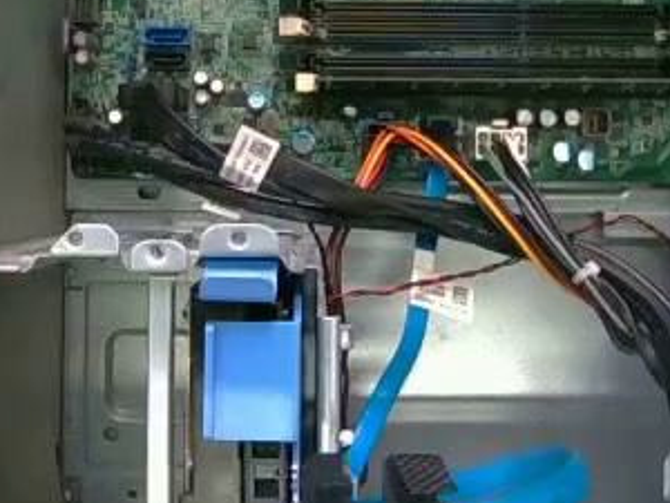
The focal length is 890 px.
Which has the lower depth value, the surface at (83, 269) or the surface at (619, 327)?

the surface at (619, 327)

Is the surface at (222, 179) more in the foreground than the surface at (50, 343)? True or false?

true

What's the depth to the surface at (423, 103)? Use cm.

32.9 centimetres

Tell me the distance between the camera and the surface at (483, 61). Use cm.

32.4 centimetres

